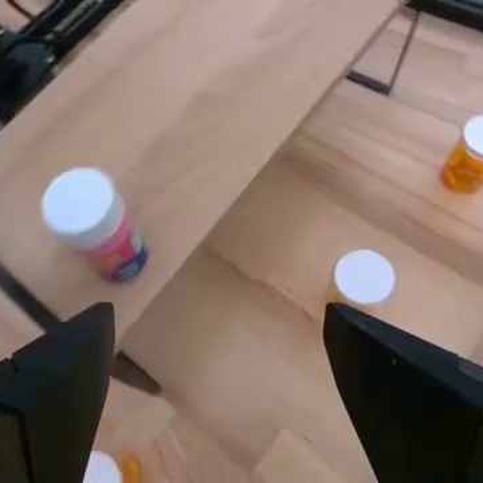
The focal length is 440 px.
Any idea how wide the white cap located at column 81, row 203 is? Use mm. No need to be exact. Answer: 42
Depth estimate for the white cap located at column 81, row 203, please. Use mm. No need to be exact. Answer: 218
